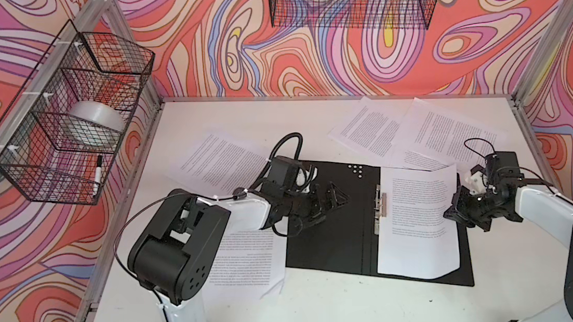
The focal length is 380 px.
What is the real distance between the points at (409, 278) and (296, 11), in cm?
74.3
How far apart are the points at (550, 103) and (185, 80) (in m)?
1.12
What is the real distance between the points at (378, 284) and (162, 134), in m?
0.77
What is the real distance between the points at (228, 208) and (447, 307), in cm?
58.0
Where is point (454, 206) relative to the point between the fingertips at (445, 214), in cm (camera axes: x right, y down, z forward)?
-1.3, -3.8, -10.3
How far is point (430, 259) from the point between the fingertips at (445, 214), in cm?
11.8
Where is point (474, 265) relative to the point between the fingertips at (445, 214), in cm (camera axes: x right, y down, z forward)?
5.2, 11.0, -4.8
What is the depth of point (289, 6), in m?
1.04
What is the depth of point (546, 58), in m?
1.14
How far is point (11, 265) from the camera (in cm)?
68.7
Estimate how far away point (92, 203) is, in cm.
69.9
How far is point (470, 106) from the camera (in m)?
1.25
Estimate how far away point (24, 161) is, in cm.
67.3
